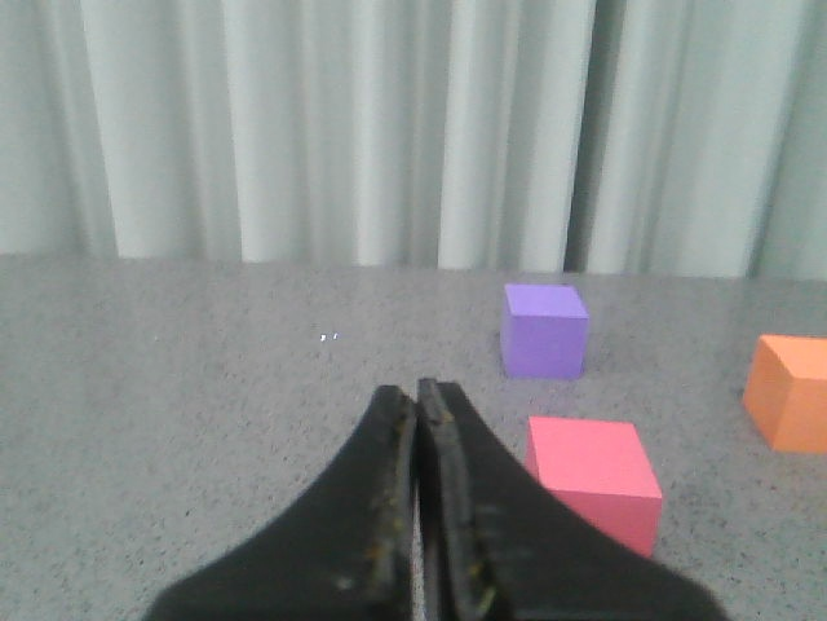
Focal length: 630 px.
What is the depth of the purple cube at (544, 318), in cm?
54.1
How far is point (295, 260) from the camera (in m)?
0.764
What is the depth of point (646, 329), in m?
0.610
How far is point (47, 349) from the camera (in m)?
0.551
